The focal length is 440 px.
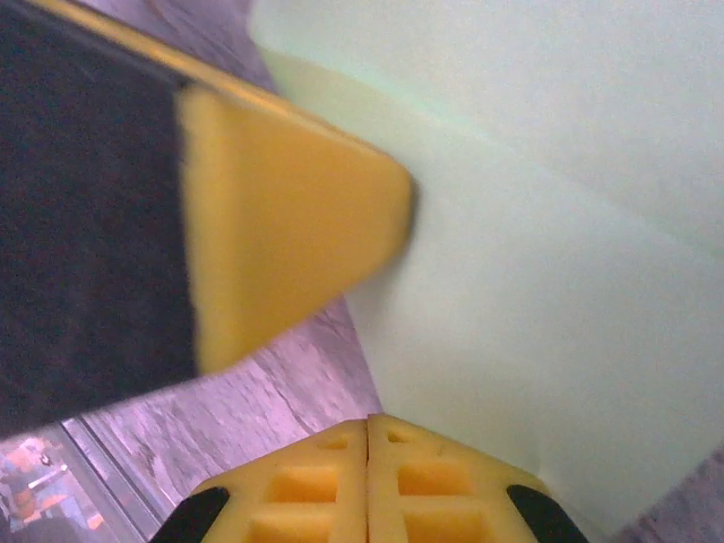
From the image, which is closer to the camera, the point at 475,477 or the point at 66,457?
the point at 475,477

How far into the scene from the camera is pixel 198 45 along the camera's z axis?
0.10 meters

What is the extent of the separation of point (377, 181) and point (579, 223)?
2.9 centimetres

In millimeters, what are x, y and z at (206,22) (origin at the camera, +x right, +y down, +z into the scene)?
(-36, -57, 99)

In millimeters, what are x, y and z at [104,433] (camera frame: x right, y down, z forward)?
(-126, 79, 214)

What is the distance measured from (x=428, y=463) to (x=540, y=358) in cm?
2.5

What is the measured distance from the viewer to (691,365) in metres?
0.06

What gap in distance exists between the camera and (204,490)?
64 mm

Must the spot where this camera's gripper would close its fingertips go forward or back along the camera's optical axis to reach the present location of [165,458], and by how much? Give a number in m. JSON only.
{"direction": "forward", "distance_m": 0.081}

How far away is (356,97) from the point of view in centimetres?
7.9

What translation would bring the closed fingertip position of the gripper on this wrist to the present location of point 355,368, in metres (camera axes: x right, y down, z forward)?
(-0.003, -0.015, 0.003)

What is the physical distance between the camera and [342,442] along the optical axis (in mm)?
80

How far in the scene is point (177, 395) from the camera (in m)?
0.15

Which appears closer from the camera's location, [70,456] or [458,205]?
[458,205]

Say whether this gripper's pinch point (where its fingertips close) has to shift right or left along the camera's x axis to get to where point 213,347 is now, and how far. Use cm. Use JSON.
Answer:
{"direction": "left", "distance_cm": 2.0}

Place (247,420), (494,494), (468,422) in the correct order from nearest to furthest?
(494,494)
(468,422)
(247,420)

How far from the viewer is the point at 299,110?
0.262 ft

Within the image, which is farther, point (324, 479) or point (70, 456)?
point (70, 456)

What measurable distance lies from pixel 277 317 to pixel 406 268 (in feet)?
0.10

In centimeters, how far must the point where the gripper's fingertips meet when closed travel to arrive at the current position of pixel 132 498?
17.8

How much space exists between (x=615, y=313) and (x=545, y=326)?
0.01m

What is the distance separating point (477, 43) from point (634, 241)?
36mm

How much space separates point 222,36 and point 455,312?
0.256 feet

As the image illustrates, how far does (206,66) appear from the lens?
0.251ft

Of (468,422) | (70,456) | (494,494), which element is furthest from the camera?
(70,456)

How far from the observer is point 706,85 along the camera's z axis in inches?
1.97

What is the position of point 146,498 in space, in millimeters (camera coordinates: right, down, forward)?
(-99, 103, 199)
